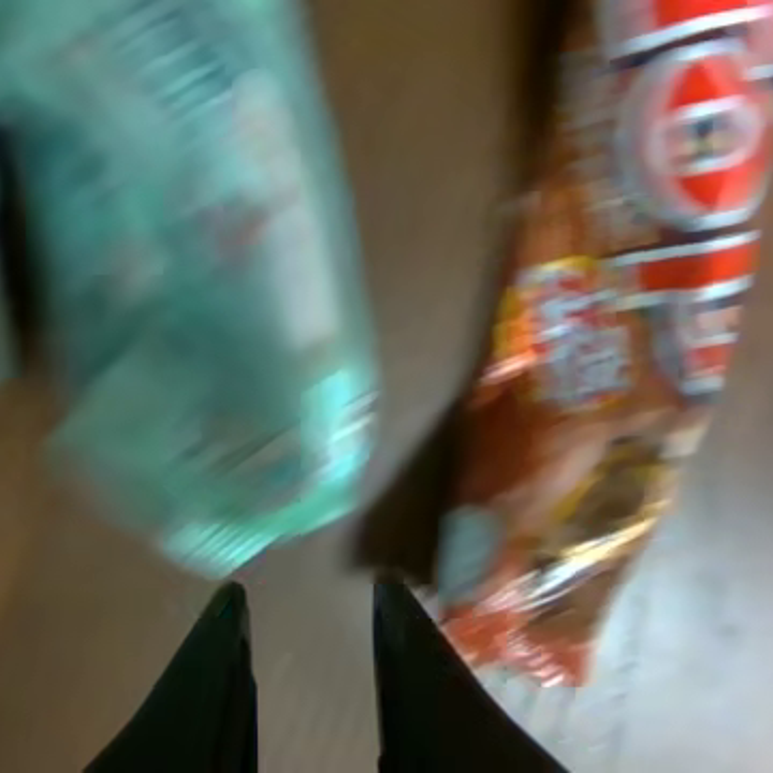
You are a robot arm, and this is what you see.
Operator: If this photo were flipped horizontally, left to right, would the glossy red snack packet at (623, 323) be on the right or left side of the blurred green packet at (239, 323)?
Robot: left
Operator: Were the blurred green packet at (239, 323) and the glossy red snack packet at (623, 323) swapped, would the camera then see the blurred green packet at (239, 323) to the right or left of the glossy red snack packet at (623, 323)?
Robot: right
